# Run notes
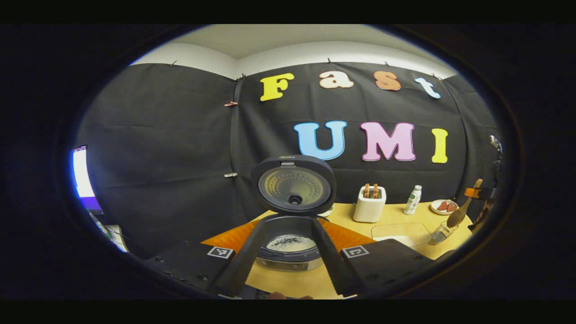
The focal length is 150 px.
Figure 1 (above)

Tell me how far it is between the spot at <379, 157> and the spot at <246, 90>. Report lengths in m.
Roughly 1.156 metres.
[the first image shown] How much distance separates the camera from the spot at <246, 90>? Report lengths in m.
Roughly 1.030 metres.
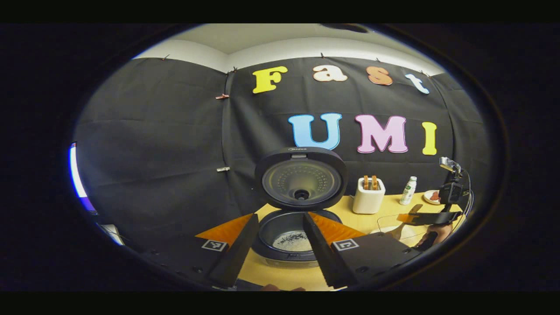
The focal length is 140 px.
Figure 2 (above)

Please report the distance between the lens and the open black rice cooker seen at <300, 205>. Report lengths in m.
Roughly 0.410 metres.
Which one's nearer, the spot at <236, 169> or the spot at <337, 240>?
The spot at <337, 240>.
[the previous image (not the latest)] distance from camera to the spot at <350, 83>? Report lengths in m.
Roughly 0.734 metres.
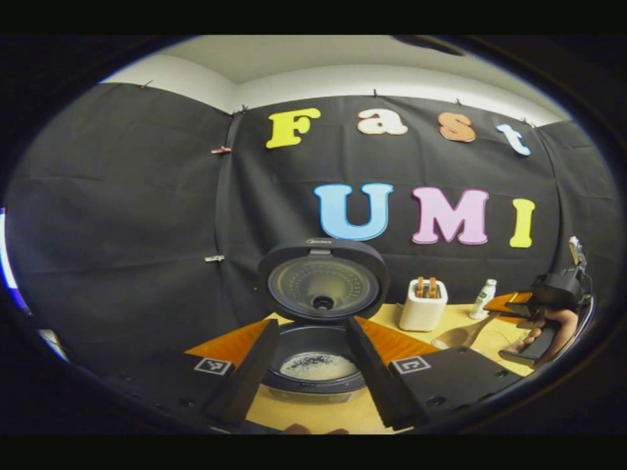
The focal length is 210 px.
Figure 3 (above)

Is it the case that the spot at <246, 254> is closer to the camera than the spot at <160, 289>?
No.
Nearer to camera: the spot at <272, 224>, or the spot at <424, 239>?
The spot at <424, 239>.
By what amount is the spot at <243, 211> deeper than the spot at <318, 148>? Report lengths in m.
Roughly 0.158 metres.
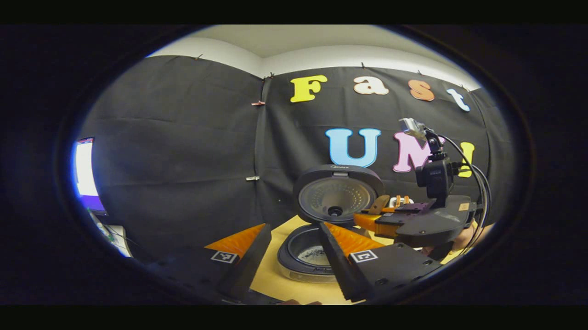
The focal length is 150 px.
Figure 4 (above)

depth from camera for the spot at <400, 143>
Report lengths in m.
Roughly 0.697 metres.
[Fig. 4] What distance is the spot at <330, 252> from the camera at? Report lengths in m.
Roughly 0.095 metres.
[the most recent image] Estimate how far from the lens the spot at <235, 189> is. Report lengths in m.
Roughly 0.973 metres.
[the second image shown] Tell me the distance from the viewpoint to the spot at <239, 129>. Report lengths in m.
Roughly 1.016 metres.
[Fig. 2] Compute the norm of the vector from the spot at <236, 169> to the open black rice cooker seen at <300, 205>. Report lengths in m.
Roughly 0.799 metres.
